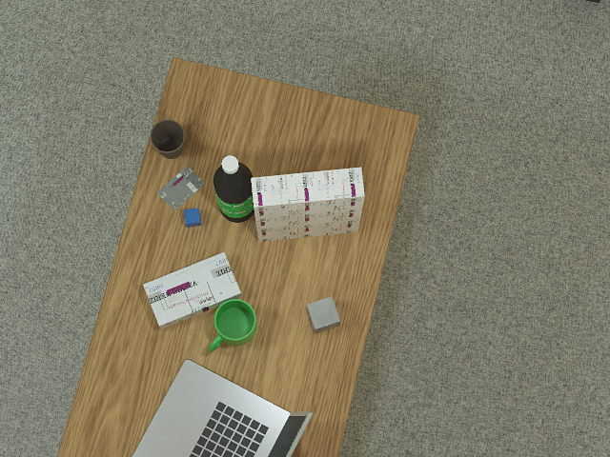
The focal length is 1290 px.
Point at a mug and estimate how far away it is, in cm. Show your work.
Pixel: (233, 324)
Opposite edges: (231, 345), (240, 300)
Apparent size = sqrt((240 - 231)^2 + (345 - 300)^2) = 46 px
Actual size ≈ 9.4 cm
Distance from the camera = focal length * actual size / apparent size = 1290 * 9.4 / 46 = 263.6 cm
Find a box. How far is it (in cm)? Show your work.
Pixel: (192, 290)
Opposite edges: (151, 307), (233, 274)
Apparent size = sqrt((233 - 151)^2 + (307 - 274)^2) = 88 px
Actual size ≈ 17.3 cm
Distance from the camera = focal length * actual size / apparent size = 1290 * 17.3 / 88 = 253.6 cm
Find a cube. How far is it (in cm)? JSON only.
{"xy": [193, 217], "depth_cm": 260.3}
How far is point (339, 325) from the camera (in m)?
2.580
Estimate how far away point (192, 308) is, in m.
2.549
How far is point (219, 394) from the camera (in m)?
2.538
